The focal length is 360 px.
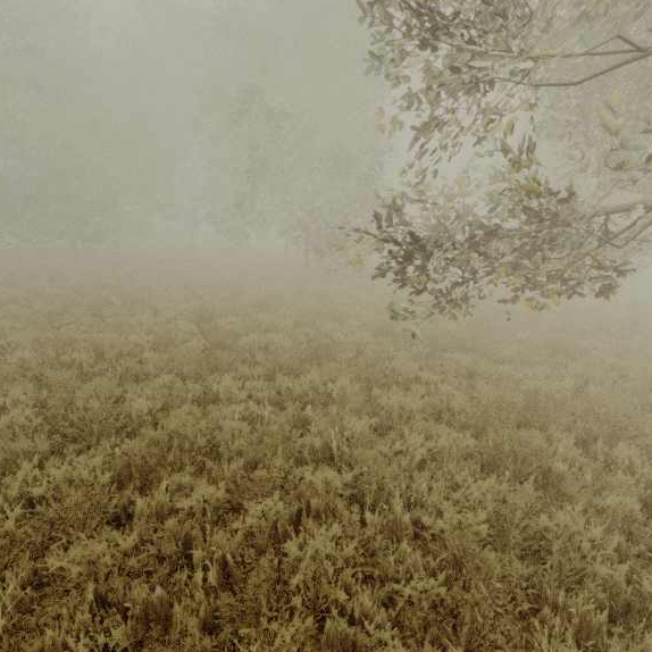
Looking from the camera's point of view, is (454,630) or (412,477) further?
(412,477)

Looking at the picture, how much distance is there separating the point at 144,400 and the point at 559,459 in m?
5.79

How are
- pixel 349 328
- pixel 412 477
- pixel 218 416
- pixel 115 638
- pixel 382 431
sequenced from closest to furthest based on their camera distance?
pixel 115 638 < pixel 412 477 < pixel 218 416 < pixel 382 431 < pixel 349 328

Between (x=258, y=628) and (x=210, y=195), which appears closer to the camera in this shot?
(x=258, y=628)

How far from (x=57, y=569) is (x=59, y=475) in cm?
95

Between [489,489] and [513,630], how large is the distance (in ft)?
3.71

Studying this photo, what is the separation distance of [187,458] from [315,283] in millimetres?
11765

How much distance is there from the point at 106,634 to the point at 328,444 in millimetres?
2990

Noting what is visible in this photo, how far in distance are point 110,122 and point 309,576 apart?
2720cm

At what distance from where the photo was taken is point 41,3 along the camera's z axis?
18.7 metres

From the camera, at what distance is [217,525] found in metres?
3.78

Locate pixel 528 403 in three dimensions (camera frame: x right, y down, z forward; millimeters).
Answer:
(3316, 1273, 6030)

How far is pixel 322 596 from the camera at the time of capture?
2934 mm

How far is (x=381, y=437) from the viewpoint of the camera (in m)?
5.43

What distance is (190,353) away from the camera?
668 cm

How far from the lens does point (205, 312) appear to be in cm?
1005

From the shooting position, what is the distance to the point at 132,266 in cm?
1892

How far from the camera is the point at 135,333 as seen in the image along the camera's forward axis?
26.9 ft

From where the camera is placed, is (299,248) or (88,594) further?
(299,248)

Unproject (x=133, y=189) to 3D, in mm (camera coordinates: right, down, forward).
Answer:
(-12925, -9177, 24033)

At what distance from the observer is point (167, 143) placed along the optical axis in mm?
24833

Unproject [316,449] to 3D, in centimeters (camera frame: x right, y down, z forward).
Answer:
(-13, 165, 490)

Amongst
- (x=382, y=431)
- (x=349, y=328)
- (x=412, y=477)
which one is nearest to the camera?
(x=412, y=477)
